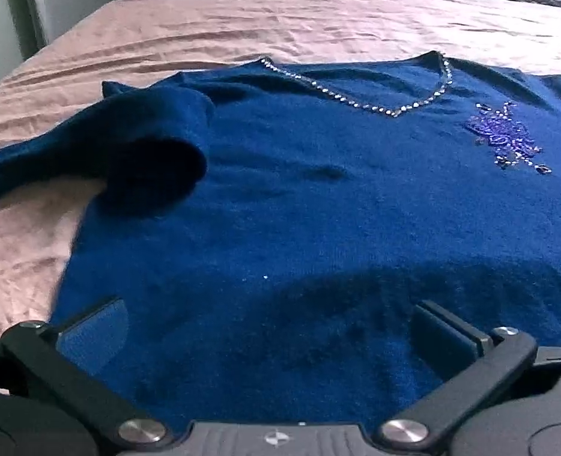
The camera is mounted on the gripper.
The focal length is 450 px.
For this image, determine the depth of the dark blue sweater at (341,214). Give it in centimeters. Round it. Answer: 27 centimeters
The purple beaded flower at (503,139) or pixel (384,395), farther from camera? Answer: the purple beaded flower at (503,139)
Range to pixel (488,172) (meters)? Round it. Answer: 0.30 meters
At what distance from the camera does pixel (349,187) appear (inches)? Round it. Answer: 11 inches
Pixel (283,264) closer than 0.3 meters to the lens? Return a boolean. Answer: true
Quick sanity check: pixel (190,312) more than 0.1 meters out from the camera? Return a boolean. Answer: true
